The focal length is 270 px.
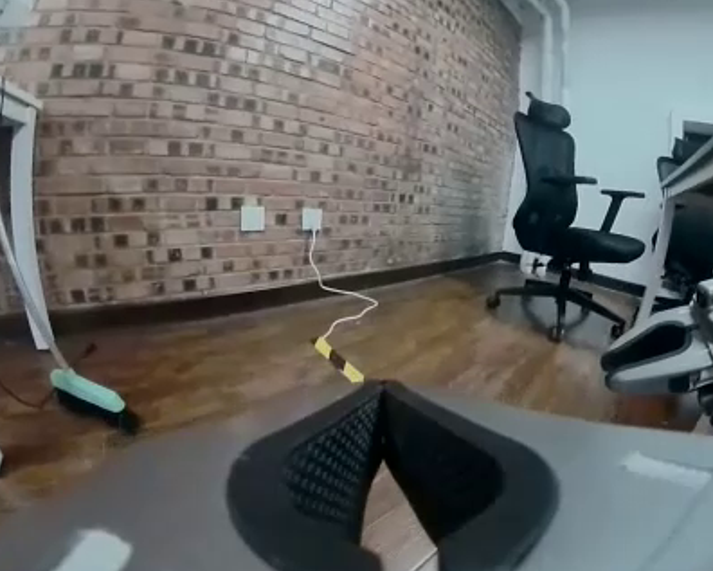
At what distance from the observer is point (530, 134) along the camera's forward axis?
1080mm

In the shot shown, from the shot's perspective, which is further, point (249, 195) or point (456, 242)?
point (456, 242)

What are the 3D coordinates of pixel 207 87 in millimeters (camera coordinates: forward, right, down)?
(736, -534, -664)

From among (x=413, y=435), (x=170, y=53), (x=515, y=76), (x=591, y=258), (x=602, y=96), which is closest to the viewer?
(x=413, y=435)

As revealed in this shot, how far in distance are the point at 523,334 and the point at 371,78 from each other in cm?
136.9

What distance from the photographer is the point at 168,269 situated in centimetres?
87.9

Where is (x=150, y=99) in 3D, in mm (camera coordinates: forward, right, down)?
(650, -691, -573)

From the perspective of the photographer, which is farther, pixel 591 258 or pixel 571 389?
pixel 591 258

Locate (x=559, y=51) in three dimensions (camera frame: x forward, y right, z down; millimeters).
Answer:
(1334, 1611, -1842)

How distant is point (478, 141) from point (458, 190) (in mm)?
434

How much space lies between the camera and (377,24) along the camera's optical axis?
0.962 m

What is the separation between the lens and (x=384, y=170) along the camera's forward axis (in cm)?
129.4

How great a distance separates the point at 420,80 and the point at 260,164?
102.9 cm

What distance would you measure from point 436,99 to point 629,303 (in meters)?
1.875

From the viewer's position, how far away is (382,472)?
491mm

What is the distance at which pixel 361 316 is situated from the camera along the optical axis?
3.809 ft

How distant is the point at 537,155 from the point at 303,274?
130.0 centimetres

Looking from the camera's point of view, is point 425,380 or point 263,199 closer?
point 425,380

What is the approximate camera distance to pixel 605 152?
1418mm

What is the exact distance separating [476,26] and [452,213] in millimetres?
1444

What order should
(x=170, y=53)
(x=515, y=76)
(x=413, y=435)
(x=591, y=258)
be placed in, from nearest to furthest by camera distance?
1. (x=413, y=435)
2. (x=170, y=53)
3. (x=591, y=258)
4. (x=515, y=76)

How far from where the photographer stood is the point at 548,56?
140.6 centimetres

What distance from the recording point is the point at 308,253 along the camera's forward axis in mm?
1198
